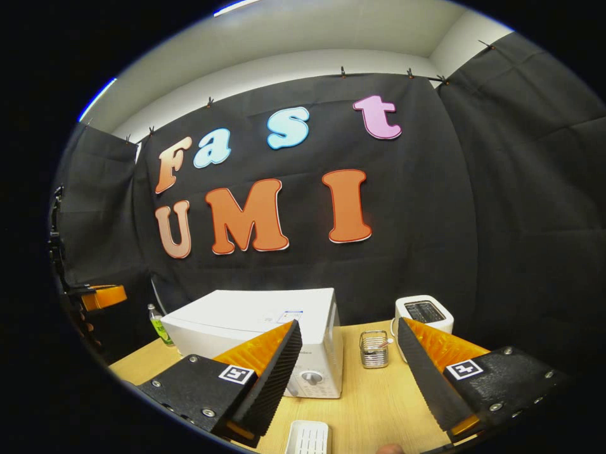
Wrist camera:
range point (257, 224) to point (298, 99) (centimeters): 68.7
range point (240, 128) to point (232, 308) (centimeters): 85.4
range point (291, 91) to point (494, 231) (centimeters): 119.4
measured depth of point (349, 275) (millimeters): 764
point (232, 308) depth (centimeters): 47.3
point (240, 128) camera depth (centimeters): 83.8
